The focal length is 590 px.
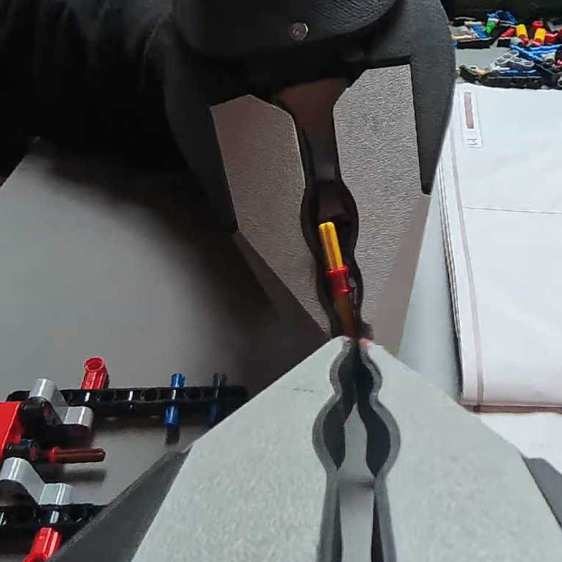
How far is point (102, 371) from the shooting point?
9.30 inches

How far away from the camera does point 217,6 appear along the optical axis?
8.18 inches

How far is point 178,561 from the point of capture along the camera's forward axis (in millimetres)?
73

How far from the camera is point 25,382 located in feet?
0.808

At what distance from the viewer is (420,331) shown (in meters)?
0.243

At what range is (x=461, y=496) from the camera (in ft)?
0.262

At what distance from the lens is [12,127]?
386 millimetres

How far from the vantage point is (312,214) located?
19.6 cm
